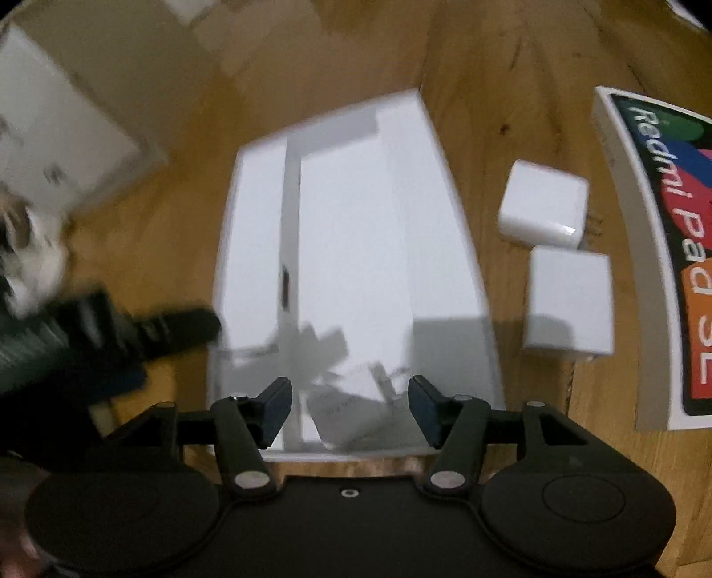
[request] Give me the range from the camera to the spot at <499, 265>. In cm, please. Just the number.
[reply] 20.1
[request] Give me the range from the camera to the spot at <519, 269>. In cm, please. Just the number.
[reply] 19.5
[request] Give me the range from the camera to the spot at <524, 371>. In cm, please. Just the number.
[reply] 17.5
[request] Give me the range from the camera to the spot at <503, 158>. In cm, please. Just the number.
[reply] 22.5
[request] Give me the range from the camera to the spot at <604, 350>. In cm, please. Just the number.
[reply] 13.9
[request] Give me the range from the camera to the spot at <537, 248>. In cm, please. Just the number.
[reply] 17.1
